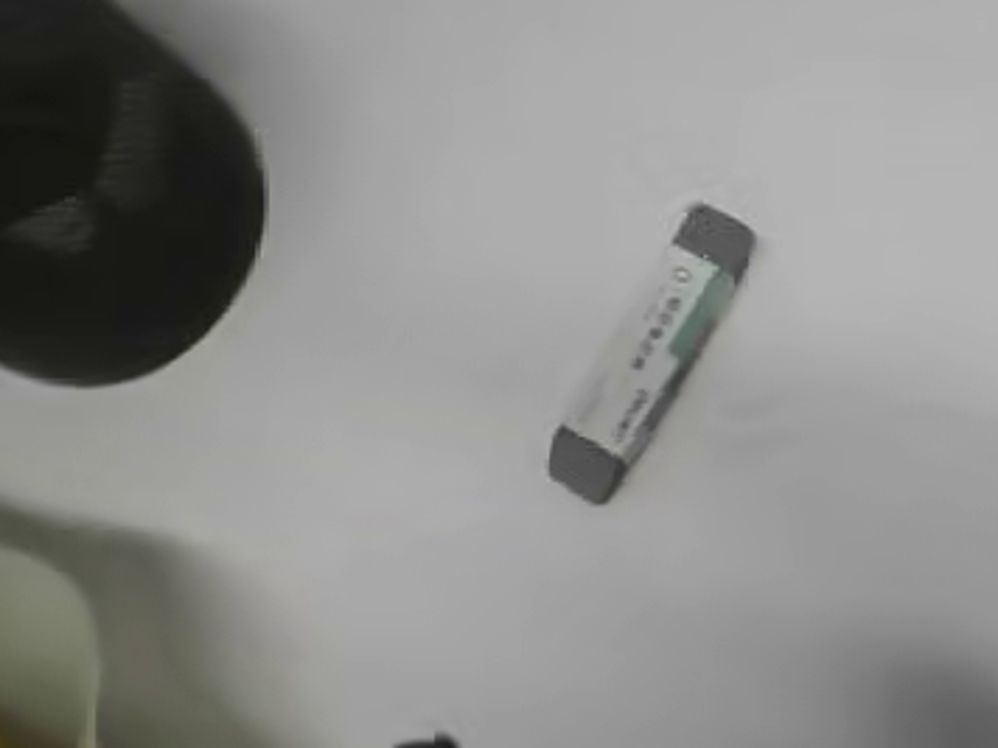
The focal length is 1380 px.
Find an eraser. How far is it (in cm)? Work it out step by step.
Location: (651, 357)
Edge pixels: (571, 488), (733, 219)
Size in the image = √((733 - 571)² + (488 - 219)²) = 314 px
Physical size ≈ 6.6 cm
Depth = focal length × physical size / size in the image = 1380 × 6.6 / 314 = 29.0 cm
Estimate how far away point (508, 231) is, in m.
0.306
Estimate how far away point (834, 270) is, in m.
0.292
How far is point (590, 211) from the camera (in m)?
0.304
